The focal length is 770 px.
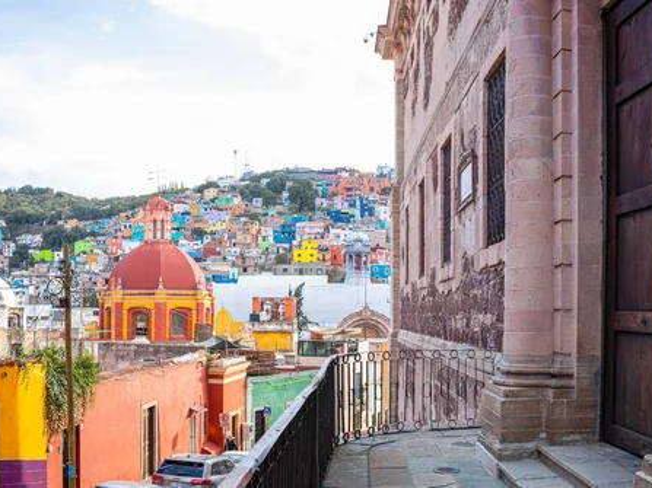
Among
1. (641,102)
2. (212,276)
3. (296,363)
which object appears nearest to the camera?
(641,102)

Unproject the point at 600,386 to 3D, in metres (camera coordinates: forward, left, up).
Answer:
(5.56, -1.99, -1.04)

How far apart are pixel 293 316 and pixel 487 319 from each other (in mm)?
40366

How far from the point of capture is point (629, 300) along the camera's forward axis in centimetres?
517

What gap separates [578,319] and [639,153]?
1261 mm

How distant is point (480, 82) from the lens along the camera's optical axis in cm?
848

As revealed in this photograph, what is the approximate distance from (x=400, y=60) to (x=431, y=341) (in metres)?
9.54

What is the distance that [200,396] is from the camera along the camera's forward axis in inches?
923

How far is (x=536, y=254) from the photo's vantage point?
583 centimetres

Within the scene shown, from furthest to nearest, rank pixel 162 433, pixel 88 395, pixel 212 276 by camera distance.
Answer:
pixel 212 276, pixel 162 433, pixel 88 395

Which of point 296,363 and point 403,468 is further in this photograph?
point 296,363

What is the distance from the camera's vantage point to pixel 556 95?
19.3 ft

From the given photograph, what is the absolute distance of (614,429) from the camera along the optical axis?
5.37 m

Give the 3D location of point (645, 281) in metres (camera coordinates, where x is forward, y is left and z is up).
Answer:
(4.89, -2.05, -0.24)

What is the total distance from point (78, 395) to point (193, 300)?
2776 centimetres

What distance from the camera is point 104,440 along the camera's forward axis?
1686cm

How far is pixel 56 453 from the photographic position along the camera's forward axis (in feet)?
49.2

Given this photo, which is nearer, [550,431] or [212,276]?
[550,431]

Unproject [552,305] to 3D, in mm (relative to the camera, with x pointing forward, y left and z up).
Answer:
(5838, -1725, -467)

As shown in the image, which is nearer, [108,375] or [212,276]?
[108,375]

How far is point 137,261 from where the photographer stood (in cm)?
4367

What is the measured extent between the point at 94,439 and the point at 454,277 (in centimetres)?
965

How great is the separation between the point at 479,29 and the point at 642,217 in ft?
14.9
